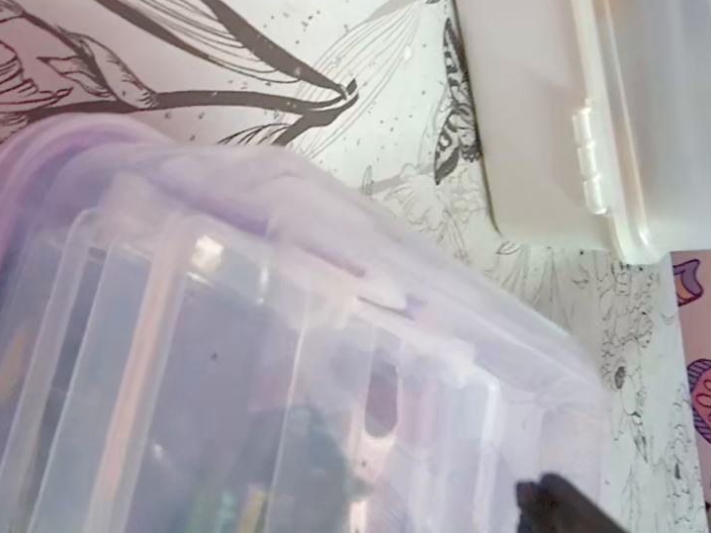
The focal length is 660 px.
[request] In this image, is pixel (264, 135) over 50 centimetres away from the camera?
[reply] No
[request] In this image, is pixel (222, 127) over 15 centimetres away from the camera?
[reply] Yes
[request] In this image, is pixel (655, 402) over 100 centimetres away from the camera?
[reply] No
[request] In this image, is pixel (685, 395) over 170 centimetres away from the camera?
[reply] No
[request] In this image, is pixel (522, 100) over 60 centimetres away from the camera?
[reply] No
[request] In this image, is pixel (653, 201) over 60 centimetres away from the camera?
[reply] No
